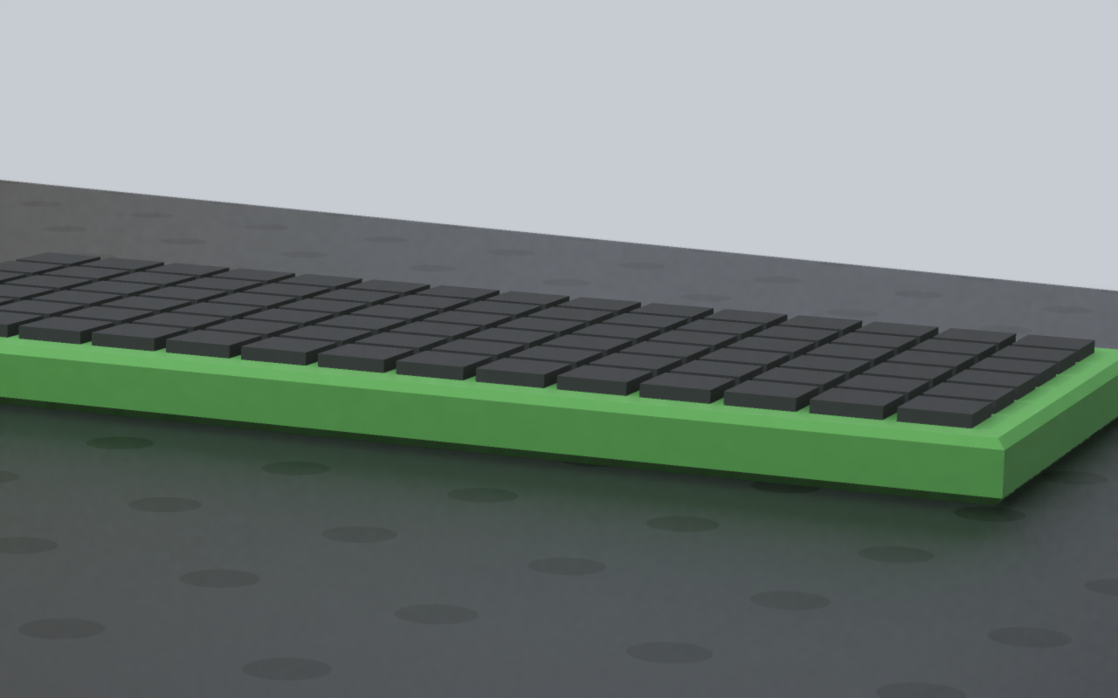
- how far is the keyboard near x=553, y=375 from the spot at pixel x=976, y=404 in real life
[cm]
- 9.3 cm
- how far is the spot at pixel x=1086, y=403 from the spot at pixel x=408, y=304 in real life
[cm]
- 17.2 cm
- how far is the spot at pixel x=484, y=276 from the spot at pixel x=404, y=381 in real life
[cm]
- 26.5 cm
